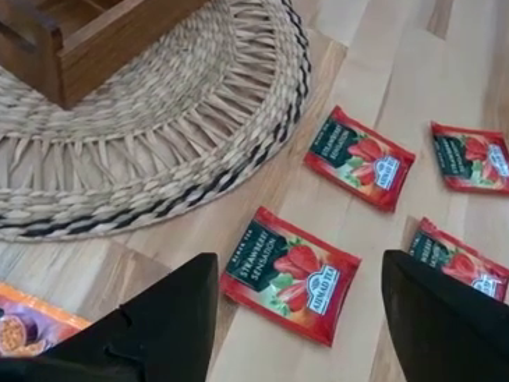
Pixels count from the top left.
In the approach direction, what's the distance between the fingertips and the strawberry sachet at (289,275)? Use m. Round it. That'd be 0.15 m.
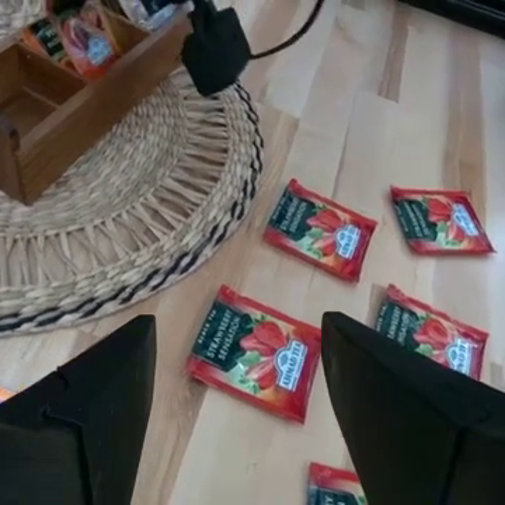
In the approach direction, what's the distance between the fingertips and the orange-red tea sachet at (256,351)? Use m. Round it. That'd be 0.15 m.
